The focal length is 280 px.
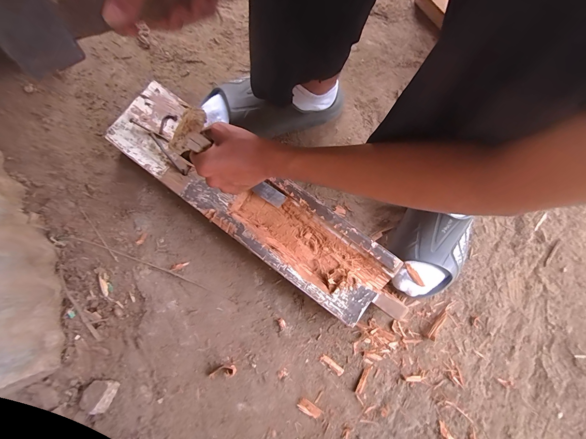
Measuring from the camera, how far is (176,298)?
19.58 inches

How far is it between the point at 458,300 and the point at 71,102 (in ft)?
2.725

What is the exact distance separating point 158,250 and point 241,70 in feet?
1.308

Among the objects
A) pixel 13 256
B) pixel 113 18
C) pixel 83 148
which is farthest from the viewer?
pixel 83 148

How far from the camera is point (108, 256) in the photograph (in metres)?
0.527

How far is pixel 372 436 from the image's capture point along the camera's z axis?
17.90 inches

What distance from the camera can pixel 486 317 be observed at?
19.13 inches

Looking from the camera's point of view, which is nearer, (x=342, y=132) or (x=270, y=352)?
(x=270, y=352)

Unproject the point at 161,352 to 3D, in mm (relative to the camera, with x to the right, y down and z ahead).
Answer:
(-224, 226, 480)

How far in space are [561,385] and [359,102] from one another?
604 millimetres

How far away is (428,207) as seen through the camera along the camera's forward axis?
0.265 m

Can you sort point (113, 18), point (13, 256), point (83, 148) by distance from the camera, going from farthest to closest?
point (83, 148)
point (13, 256)
point (113, 18)

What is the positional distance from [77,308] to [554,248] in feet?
2.841

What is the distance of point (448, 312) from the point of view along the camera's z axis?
0.486m

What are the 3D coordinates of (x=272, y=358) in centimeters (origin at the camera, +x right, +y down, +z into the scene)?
(-3.4, 23.6, 47.8)

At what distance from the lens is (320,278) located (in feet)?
1.511

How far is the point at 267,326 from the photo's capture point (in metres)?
0.489

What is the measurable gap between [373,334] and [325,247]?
17.5 cm

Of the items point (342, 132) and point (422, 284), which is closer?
point (422, 284)

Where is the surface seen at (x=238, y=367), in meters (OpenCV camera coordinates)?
(-0.092, 0.250, 0.476)

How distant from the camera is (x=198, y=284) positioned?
502 millimetres

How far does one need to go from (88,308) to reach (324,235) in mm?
450
